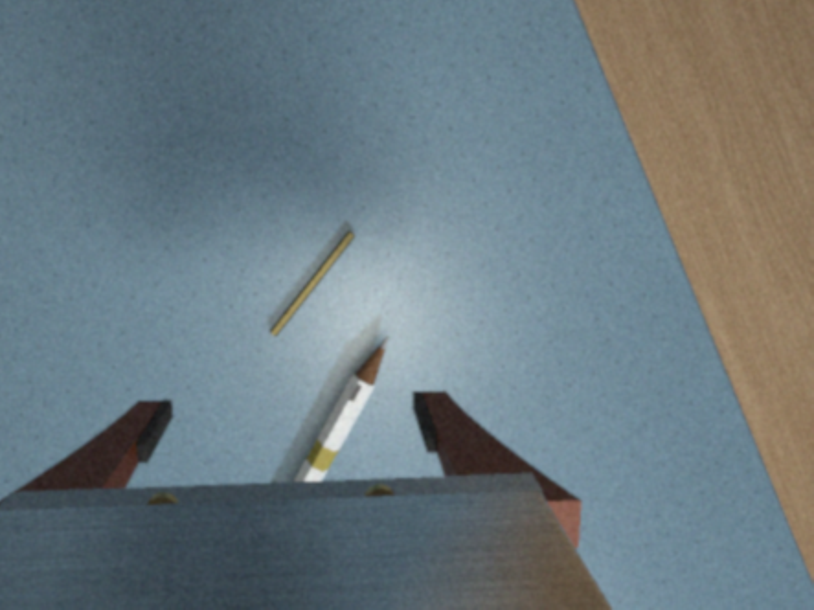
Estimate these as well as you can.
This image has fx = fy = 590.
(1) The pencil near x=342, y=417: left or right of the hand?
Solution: right
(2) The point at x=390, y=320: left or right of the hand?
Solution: right
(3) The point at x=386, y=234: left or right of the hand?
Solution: right
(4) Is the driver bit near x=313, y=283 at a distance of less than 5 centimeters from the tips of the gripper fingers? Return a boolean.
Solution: false
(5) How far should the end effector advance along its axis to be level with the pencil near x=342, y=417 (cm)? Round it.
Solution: 9 centimeters
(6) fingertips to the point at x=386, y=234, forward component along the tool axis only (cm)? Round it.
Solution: 10 centimeters
